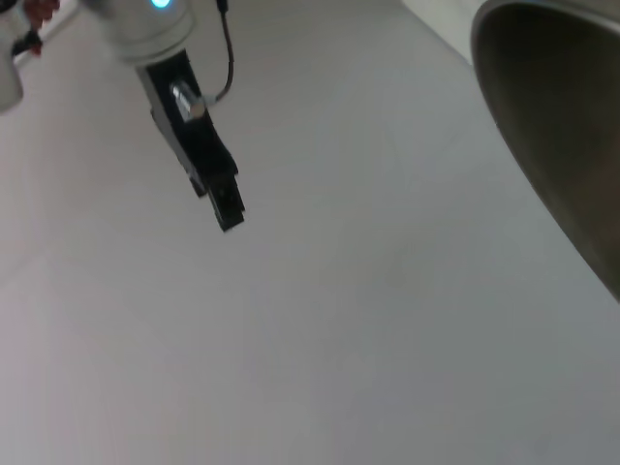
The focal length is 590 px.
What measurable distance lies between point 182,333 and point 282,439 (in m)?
0.121

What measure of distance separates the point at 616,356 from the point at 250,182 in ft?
1.086

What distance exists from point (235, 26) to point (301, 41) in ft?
0.239

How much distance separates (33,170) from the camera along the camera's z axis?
580 mm

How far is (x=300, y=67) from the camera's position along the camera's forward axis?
58.5 cm

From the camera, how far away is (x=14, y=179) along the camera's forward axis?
579mm

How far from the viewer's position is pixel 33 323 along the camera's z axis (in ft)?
1.708

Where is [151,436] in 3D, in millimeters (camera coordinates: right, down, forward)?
(-120, 160, 471)

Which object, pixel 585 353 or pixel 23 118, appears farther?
pixel 23 118

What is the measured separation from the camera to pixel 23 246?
0.550m

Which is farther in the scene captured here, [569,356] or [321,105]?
[321,105]

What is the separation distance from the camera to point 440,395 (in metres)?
0.451

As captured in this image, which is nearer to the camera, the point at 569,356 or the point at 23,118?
the point at 569,356

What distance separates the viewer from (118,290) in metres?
0.522

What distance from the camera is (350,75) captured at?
1.886ft

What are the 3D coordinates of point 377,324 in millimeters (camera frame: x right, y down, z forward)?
(60, 72, 478)

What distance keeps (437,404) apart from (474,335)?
61 millimetres

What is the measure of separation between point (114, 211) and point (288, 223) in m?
0.165

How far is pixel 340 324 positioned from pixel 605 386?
0.661 feet

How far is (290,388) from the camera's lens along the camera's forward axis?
469 mm

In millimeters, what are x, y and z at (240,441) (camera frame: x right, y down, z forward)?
(-49, 160, 459)
